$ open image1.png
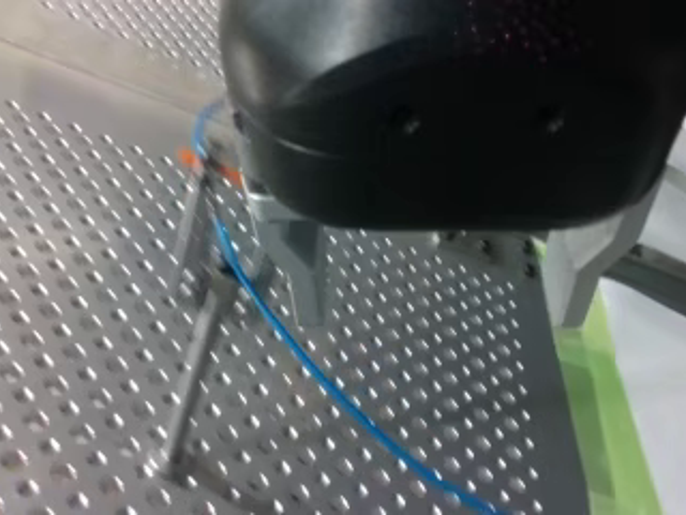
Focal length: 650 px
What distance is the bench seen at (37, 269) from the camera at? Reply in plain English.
About 354 mm from the camera.
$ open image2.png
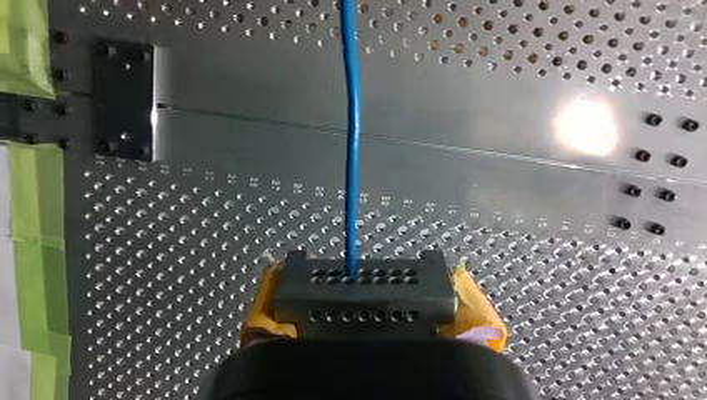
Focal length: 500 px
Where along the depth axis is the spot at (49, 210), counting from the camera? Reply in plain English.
It's roughly 471 mm from the lens.
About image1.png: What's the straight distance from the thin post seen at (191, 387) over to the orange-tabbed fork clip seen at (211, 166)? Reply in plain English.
Just about 103 mm.
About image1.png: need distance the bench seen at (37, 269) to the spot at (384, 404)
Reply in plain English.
Somewhere around 198 mm.
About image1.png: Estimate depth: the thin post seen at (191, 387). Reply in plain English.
That's 262 mm.
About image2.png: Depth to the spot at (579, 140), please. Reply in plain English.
Roughly 423 mm.
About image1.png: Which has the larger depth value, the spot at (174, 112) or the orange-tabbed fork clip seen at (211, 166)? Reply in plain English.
The spot at (174, 112) is deeper.
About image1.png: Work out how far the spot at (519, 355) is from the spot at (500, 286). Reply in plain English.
Best guess: 66 mm.
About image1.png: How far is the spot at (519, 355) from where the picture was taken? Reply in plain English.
The camera is 429 mm from the spot at (519, 355).
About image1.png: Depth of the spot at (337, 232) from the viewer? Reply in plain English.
About 458 mm from the camera.
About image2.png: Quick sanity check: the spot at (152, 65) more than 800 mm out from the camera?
no
